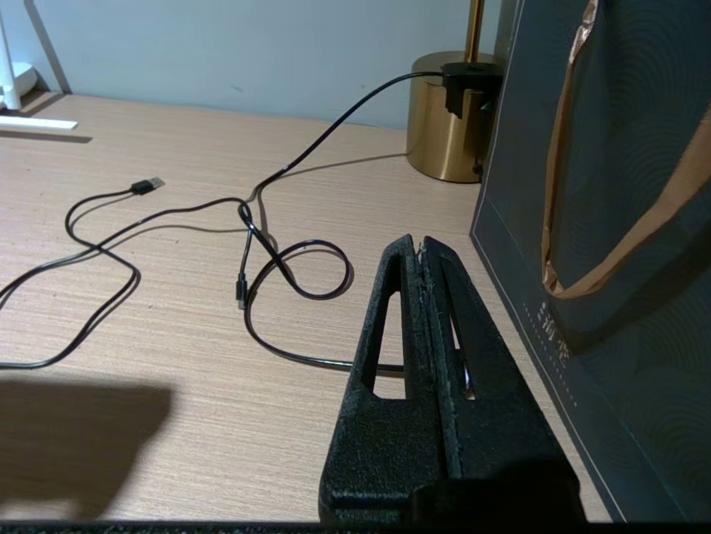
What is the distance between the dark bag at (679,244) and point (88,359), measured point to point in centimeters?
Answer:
They're about 38.2 cm apart.
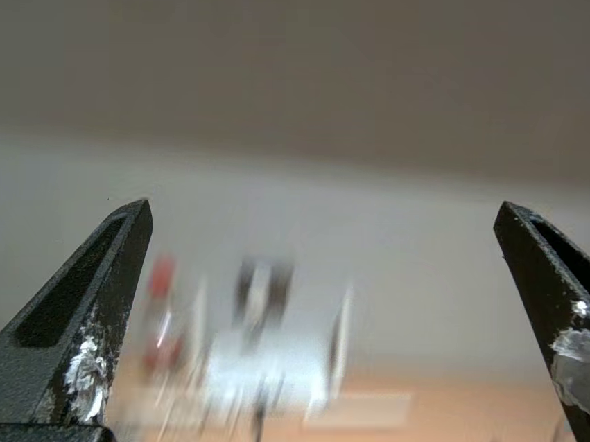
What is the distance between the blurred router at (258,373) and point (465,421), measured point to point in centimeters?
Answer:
They're about 34.0 cm apart.
